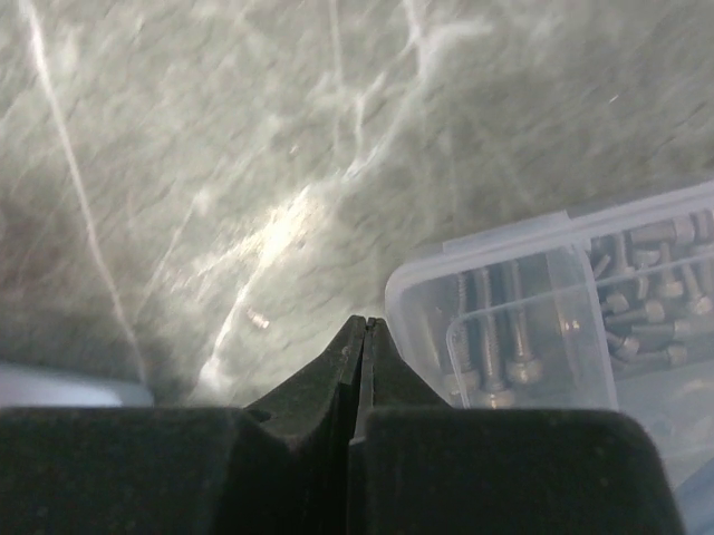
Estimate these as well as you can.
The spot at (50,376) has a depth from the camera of 165 mm.
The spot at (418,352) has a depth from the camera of 167 mm.
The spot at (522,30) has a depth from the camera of 137 mm.
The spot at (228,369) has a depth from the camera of 180 mm.
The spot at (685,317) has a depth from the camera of 151 mm.
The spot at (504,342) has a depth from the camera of 161 mm.
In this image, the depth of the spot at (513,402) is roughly 165 mm.
